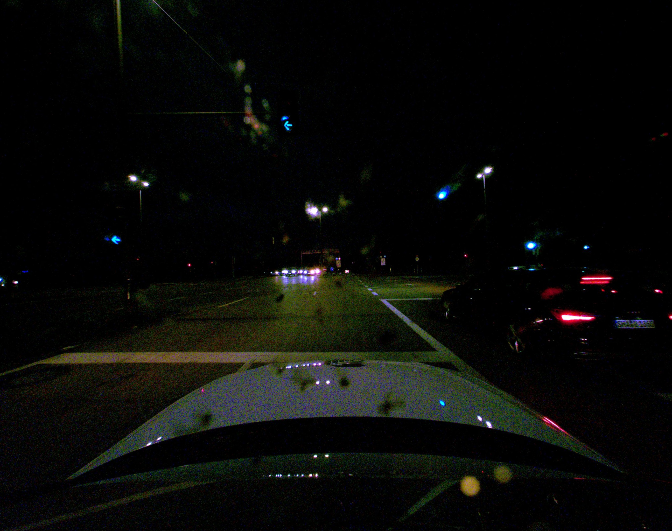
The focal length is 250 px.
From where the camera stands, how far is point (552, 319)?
11.6 ft

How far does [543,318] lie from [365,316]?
15.6 ft

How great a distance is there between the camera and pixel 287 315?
8.24 metres

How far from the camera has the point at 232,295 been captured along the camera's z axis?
15438 millimetres

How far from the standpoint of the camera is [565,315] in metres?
3.44

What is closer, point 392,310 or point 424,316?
point 424,316

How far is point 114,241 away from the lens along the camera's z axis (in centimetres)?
717

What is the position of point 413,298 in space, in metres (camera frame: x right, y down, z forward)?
(3.42, 1.60, 11.81)

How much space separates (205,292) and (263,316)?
12441 millimetres

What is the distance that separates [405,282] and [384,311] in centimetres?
1582

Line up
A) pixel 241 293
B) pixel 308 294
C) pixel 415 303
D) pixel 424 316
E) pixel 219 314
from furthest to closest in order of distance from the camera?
pixel 241 293
pixel 308 294
pixel 415 303
pixel 219 314
pixel 424 316

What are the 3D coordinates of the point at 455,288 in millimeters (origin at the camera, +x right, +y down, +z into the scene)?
(2804, 582, 6114)

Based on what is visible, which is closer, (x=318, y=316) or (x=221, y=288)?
(x=318, y=316)

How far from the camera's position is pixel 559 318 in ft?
11.3

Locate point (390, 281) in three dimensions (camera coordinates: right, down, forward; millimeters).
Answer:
(4987, 1746, 25297)

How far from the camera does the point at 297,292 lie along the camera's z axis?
16.3m

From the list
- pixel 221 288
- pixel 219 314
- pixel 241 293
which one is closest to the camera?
pixel 219 314

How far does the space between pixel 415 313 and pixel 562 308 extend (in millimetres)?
4845

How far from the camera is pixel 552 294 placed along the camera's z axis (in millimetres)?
3662

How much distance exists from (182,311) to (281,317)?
3938mm

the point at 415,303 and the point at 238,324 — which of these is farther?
the point at 415,303

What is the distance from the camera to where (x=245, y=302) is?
11592 mm

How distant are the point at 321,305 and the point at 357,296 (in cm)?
347
